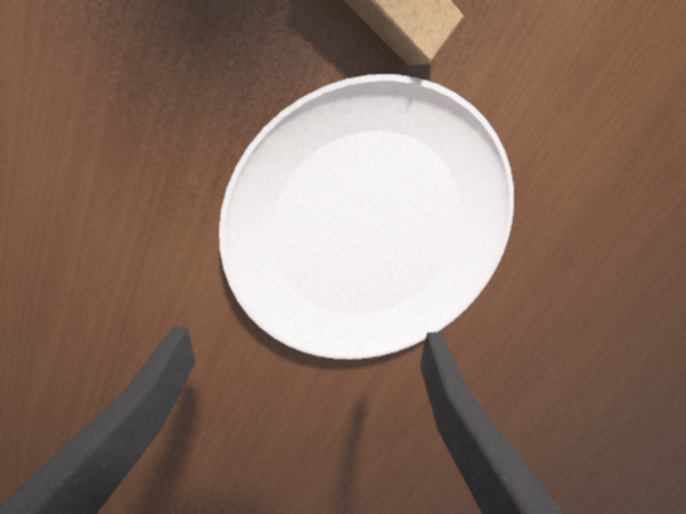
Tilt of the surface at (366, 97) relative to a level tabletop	30°
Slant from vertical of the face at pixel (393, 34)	1°
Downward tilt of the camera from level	61°
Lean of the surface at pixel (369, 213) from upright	90°
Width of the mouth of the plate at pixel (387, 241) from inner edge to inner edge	14 cm
